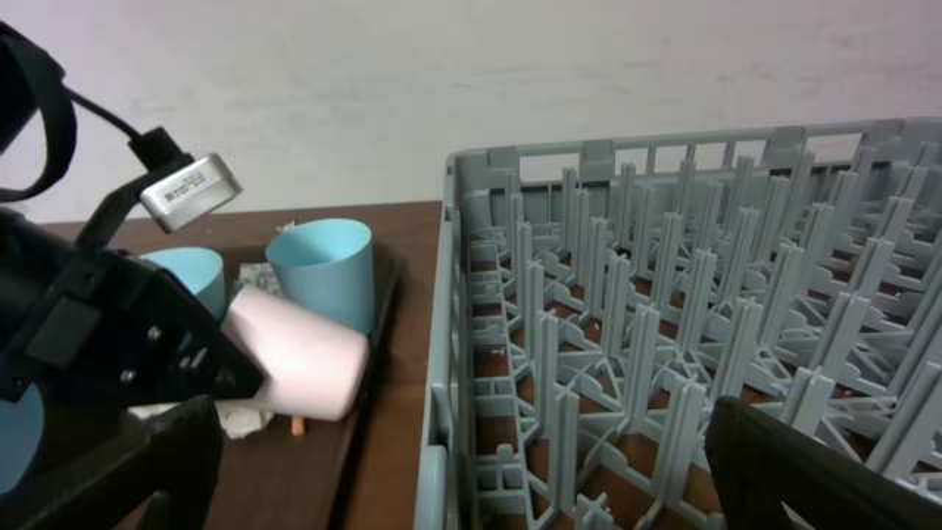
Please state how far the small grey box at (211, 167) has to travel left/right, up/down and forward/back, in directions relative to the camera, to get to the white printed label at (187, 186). left by 0.9 cm, down by 1.0 cm, back by 0.6 cm
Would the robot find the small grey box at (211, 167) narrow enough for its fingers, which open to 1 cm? no
